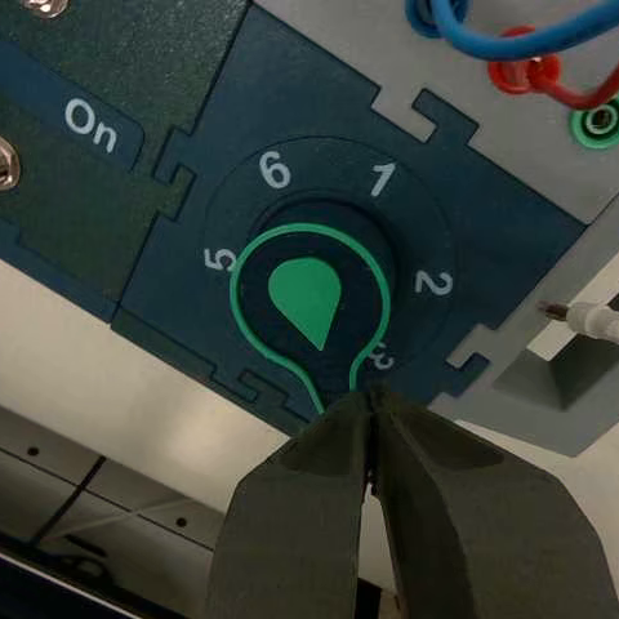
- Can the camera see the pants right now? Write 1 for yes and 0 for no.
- 0
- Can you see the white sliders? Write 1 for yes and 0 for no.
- 0
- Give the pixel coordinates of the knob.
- (308, 298)
